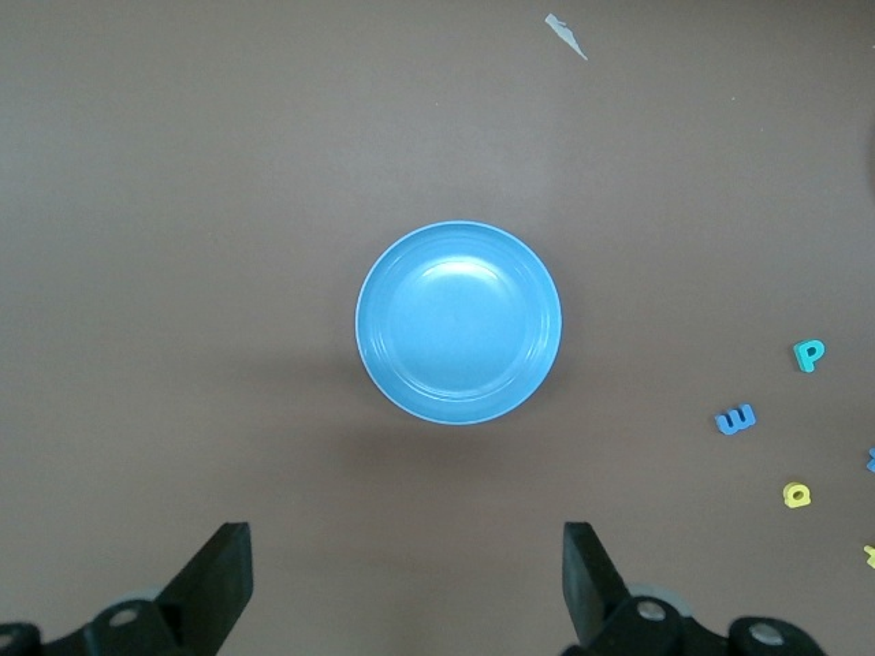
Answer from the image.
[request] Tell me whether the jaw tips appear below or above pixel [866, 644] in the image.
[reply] above
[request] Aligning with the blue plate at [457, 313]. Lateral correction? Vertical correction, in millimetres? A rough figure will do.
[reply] right: 25 and up: 50
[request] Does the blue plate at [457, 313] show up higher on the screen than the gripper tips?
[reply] yes
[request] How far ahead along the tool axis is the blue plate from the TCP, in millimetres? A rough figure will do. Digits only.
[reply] 367
